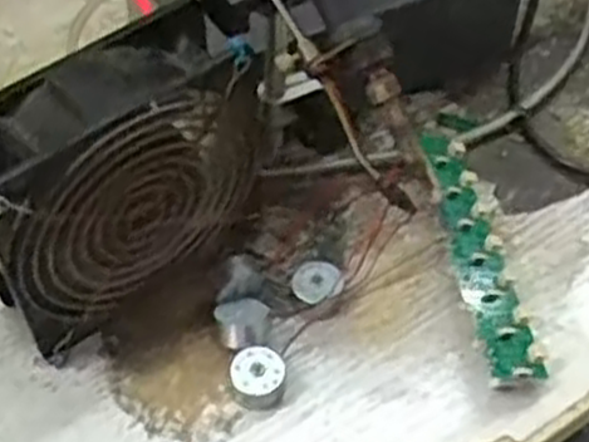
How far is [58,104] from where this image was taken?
1.190 feet

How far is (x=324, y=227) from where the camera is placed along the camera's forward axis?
47.2 cm

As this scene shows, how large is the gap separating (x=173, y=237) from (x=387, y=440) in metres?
0.124

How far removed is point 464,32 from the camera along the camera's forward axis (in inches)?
21.87

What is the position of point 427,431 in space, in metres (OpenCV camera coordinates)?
(0.055, 0.087, 0.408)

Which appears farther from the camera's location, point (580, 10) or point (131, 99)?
point (580, 10)

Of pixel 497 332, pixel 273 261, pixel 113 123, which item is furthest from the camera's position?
pixel 273 261

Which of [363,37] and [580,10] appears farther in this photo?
[580,10]

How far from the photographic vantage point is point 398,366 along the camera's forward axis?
0.429 m

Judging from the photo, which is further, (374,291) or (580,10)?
(580,10)

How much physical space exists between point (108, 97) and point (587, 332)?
232mm

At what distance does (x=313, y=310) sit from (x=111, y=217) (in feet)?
0.334

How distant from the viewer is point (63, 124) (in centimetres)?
35.9

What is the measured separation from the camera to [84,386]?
42.4cm

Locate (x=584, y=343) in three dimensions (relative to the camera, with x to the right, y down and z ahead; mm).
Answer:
(128, 54, 432)

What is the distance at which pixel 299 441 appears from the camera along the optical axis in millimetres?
408

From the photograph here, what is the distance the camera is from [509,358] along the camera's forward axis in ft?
1.355

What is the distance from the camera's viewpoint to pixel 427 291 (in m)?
0.452

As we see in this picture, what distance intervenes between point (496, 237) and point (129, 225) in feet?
0.564

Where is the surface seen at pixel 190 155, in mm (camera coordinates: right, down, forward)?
(-42, -27, 395)

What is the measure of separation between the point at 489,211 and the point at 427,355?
0.083 metres

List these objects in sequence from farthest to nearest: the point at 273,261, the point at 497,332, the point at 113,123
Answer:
the point at 273,261
the point at 497,332
the point at 113,123

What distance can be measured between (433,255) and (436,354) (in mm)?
50
